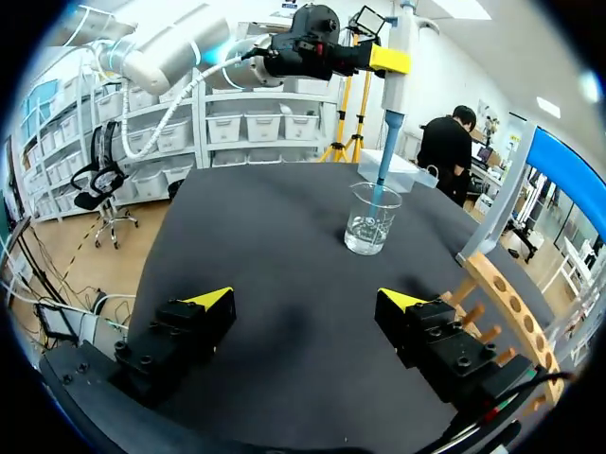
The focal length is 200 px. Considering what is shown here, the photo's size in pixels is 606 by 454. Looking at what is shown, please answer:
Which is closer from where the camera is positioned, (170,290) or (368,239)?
(170,290)

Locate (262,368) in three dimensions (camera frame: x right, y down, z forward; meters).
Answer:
(-0.038, 0.127, 0.135)

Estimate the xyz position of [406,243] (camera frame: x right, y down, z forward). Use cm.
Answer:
(16.0, 3.6, 29.1)

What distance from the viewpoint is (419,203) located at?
1.350ft

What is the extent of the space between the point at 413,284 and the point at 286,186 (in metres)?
0.30

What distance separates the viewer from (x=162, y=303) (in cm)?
16.5

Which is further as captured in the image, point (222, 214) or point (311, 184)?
point (311, 184)

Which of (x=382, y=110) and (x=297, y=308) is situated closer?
(x=297, y=308)

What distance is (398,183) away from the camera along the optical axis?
42.8 centimetres

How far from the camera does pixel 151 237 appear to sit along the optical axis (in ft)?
4.05

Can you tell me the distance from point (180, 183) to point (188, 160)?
0.29 m

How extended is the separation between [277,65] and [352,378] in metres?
0.35

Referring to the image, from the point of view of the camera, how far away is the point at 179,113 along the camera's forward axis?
57.71 inches

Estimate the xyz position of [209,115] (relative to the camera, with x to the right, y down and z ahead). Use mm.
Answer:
(-821, -891, 1373)

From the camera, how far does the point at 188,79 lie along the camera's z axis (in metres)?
1.06

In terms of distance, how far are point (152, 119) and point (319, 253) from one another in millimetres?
2237

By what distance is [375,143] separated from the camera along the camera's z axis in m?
2.31

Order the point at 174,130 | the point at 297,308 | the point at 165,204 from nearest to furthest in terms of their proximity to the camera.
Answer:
the point at 297,308 < the point at 174,130 < the point at 165,204

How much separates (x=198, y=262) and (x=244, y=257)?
0.06 meters

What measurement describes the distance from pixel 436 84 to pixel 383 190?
3.21 metres

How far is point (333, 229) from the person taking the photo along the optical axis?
30.5 cm

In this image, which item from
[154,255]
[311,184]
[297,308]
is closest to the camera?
[297,308]

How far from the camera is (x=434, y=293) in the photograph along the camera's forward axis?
209 mm
